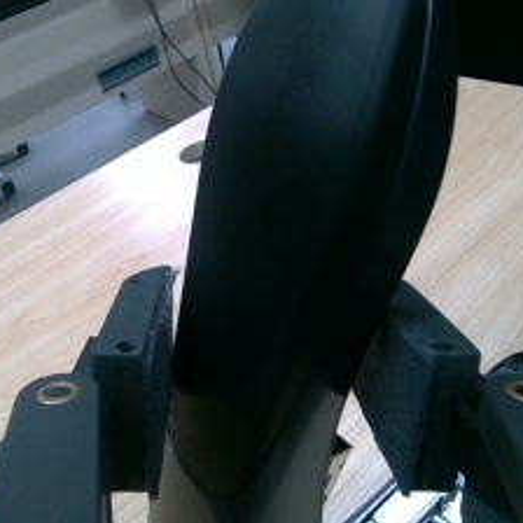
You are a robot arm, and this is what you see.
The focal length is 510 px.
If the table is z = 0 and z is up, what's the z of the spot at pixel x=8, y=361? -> Approximately 0.000 meters
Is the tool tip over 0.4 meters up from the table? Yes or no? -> No
